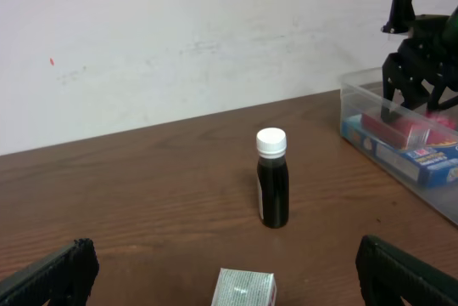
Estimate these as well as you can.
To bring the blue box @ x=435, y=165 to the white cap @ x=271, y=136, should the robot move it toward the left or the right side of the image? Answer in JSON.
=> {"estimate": "left"}
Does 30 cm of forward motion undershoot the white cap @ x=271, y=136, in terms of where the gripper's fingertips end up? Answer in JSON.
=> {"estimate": false}
